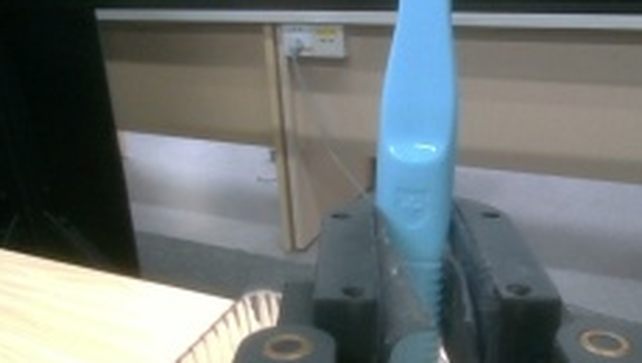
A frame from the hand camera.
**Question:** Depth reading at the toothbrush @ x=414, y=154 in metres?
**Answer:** About 0.09 metres

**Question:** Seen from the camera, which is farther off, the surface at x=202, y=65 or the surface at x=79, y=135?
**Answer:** The surface at x=202, y=65

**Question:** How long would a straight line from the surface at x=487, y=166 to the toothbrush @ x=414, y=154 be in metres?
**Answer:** About 1.45 metres

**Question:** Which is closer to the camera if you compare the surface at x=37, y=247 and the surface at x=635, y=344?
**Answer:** The surface at x=635, y=344

